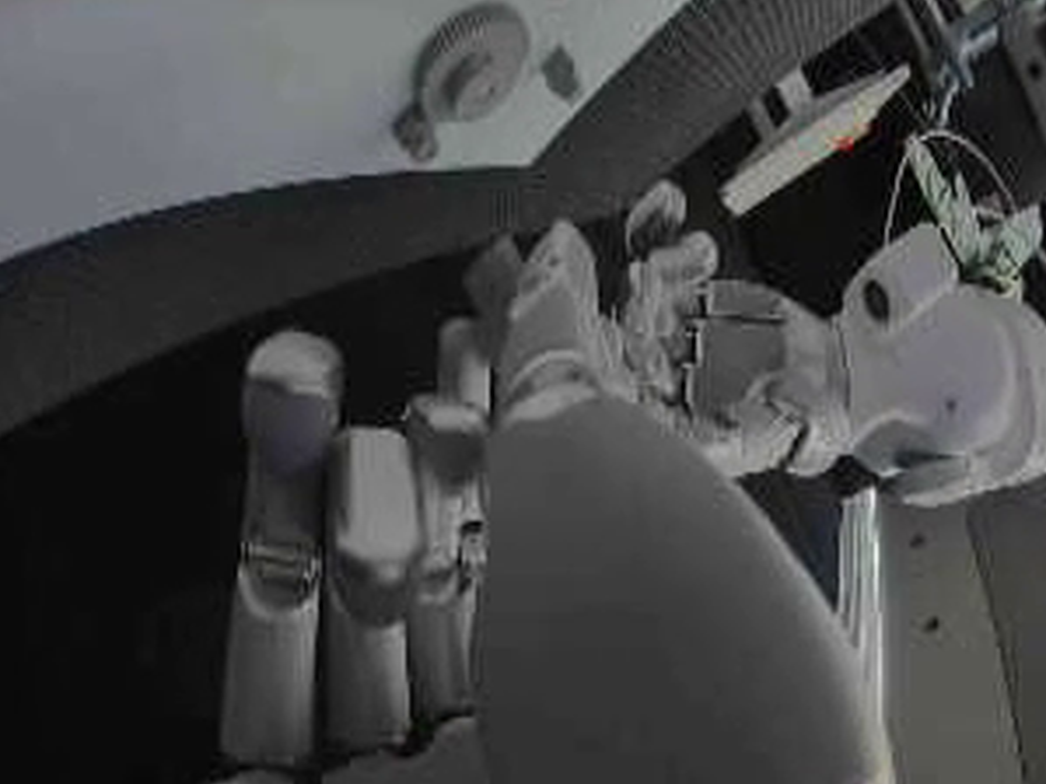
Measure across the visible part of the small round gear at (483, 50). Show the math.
Physical size ≈ 5.8 cm
Edges: (425, 109), (519, 15)
Size in pixels = √((519 − 425)² + (109 − 15)²) = 133 px
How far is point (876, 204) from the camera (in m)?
2.145
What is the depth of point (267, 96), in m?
0.142
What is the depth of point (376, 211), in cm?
28.5
